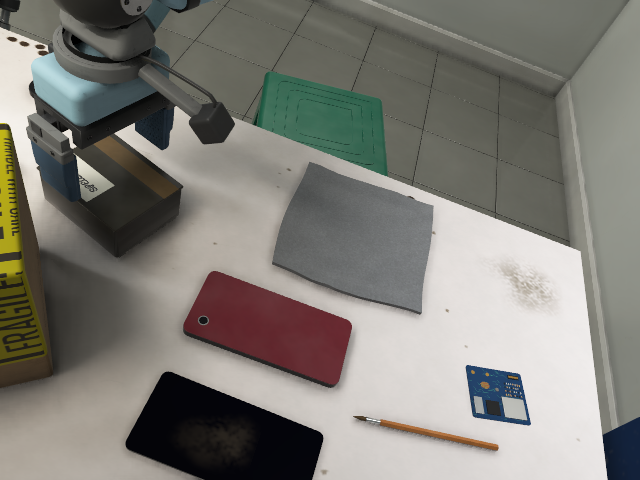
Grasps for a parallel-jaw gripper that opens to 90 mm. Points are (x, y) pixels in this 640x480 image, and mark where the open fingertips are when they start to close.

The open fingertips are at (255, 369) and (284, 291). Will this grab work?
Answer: Yes

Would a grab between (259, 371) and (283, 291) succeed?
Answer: Yes

